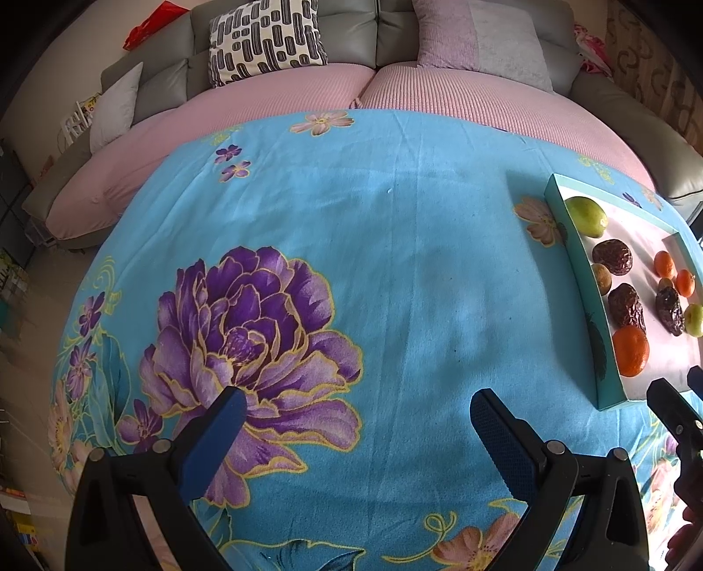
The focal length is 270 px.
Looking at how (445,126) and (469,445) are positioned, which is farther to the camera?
(445,126)

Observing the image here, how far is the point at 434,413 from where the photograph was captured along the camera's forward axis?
0.142 m

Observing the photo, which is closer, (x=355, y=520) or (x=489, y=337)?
(x=355, y=520)

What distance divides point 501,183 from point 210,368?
31.3cm

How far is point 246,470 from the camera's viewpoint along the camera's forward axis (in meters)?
0.130

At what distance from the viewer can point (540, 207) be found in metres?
0.215

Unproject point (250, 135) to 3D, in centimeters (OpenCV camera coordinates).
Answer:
(-15.3, -25.1, 30.7)

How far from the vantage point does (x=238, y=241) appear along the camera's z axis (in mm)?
213

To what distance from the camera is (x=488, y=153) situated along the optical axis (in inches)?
10.12

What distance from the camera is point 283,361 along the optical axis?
16.3 cm

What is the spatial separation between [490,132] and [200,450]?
43.1 centimetres

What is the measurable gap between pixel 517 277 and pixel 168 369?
0.273m

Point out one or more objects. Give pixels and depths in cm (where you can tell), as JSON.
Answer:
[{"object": "tray", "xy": [591, 308]}, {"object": "blue flowered cloth", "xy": [396, 264], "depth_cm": 19.1}]

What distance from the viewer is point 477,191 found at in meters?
0.227

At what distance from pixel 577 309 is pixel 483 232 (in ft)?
0.338

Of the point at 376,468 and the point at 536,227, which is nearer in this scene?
the point at 376,468

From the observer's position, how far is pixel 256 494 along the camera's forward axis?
0.402ft

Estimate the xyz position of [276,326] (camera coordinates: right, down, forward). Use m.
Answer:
(-0.054, 0.011, 0.175)
